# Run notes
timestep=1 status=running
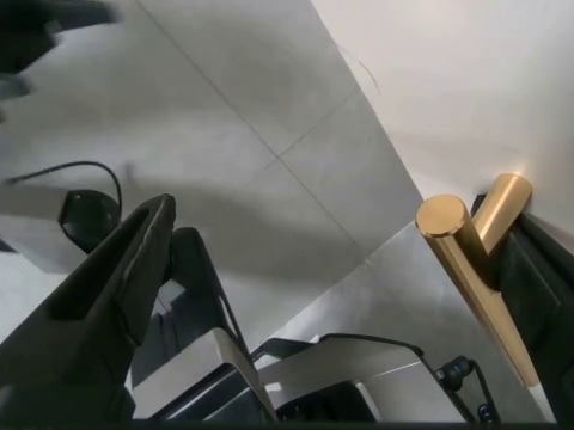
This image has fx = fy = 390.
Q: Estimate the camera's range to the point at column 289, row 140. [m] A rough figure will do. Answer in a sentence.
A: The distance from the camera to the point at column 289, row 140 is 0.68 m.
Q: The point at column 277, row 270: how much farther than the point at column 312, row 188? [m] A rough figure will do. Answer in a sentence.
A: The extra depth of the point at column 277, row 270 over the point at column 312, row 188 is 0.12 m.
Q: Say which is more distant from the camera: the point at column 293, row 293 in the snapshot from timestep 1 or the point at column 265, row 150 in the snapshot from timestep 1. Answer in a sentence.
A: Of the point at column 293, row 293 in the snapshot from timestep 1 and the point at column 265, row 150 in the snapshot from timestep 1, the camera is farther from the point at column 293, row 293 in the snapshot from timestep 1.
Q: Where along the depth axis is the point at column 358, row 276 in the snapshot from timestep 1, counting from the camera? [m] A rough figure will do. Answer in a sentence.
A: From the lens, the point at column 358, row 276 in the snapshot from timestep 1 is about 0.95 m away.
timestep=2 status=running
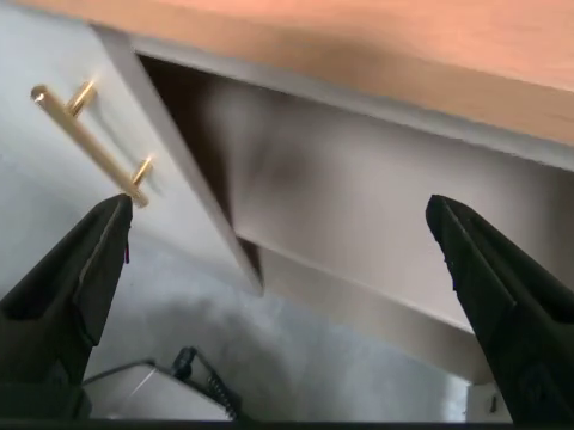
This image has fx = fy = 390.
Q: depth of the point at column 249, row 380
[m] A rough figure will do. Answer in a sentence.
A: The image puts the point at column 249, row 380 at a depth of 0.81 m.
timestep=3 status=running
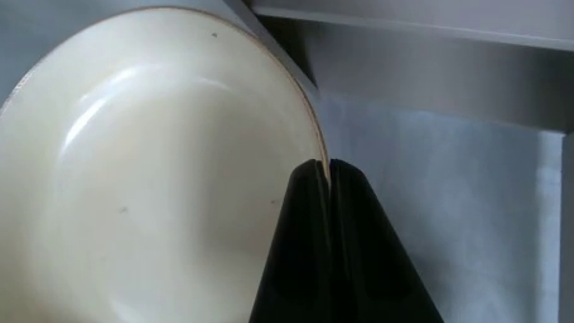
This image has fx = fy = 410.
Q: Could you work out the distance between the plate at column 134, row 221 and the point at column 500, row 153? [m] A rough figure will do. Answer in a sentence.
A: The distance from the plate at column 134, row 221 to the point at column 500, row 153 is 0.71 m.
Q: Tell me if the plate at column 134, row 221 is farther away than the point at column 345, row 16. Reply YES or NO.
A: NO
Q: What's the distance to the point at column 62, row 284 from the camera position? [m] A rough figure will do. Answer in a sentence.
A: The range from the camera to the point at column 62, row 284 is 0.17 m.
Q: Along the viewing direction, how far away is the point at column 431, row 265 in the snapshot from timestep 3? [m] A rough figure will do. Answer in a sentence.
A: The point at column 431, row 265 in the snapshot from timestep 3 is at a depth of 0.76 m.
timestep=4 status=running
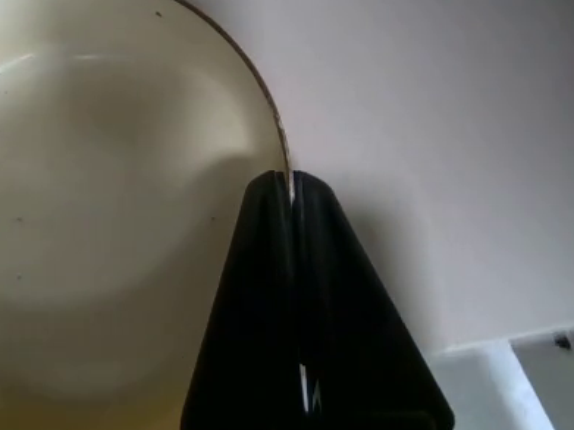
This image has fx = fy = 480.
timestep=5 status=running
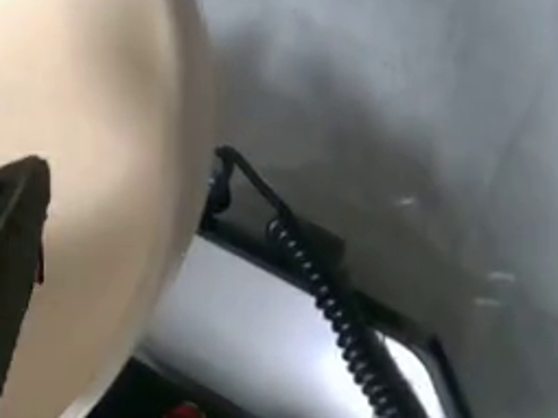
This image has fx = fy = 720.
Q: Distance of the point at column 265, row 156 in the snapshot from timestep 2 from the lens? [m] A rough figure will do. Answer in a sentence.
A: The camera's distance to the point at column 265, row 156 in the snapshot from timestep 2 comes out to 0.53 m.
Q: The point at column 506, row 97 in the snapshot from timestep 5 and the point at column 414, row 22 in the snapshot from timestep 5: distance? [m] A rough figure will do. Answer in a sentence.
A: The point at column 506, row 97 in the snapshot from timestep 5 and the point at column 414, row 22 in the snapshot from timestep 5 sit about 0.11 m from each other.
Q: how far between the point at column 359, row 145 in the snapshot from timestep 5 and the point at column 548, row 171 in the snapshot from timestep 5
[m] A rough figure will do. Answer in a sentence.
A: The distance from the point at column 359, row 145 in the snapshot from timestep 5 to the point at column 548, row 171 in the snapshot from timestep 5 is 0.17 m.
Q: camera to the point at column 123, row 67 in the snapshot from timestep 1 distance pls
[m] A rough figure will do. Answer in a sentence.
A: Judging by eye, the point at column 123, row 67 in the snapshot from timestep 1 is 0.55 m from the camera.
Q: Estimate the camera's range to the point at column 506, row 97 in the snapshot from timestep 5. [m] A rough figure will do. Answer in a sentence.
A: The camera sees the point at column 506, row 97 in the snapshot from timestep 5 at a depth of 0.64 m.
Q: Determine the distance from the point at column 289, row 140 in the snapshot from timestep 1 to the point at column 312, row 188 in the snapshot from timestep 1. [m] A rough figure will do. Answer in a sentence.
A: Measured point to point, the point at column 289, row 140 in the snapshot from timestep 1 and the point at column 312, row 188 in the snapshot from timestep 1 are 0.12 m apart.
